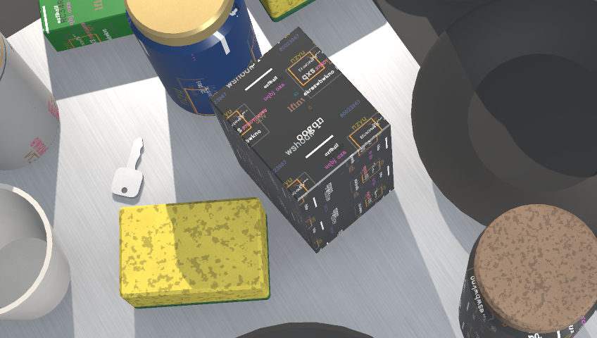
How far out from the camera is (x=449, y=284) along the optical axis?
0.699m

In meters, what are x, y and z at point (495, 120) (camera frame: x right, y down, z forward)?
(0.125, -0.031, 0.723)

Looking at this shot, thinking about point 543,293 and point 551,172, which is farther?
point 551,172

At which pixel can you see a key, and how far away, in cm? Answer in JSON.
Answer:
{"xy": [129, 174], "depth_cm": 73.6}

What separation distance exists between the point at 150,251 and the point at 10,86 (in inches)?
4.97

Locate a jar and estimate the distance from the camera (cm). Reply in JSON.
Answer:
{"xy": [530, 276], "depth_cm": 55.2}

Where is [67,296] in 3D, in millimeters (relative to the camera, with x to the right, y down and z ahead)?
(-146, 80, 720)

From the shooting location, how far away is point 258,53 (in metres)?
0.723

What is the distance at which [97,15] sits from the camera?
29.16 inches

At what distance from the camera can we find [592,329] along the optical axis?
2.240ft

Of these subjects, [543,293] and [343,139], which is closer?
[543,293]

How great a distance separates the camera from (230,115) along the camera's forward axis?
61.4 centimetres

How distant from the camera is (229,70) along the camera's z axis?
2.248ft

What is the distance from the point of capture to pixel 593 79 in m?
0.725

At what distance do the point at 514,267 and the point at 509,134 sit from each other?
0.182m

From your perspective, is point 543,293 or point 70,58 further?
point 70,58

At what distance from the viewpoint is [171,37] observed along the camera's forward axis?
2.063 ft

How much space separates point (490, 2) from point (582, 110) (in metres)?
0.090

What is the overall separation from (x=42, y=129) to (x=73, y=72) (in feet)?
0.189
